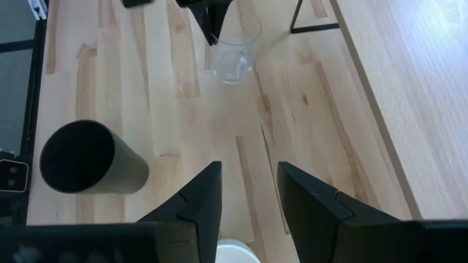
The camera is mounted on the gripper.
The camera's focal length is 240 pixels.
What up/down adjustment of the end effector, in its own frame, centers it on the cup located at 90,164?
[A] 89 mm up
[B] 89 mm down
B
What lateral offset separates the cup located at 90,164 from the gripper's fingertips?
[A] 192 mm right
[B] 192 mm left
B
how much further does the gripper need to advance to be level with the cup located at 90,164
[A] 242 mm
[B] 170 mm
B
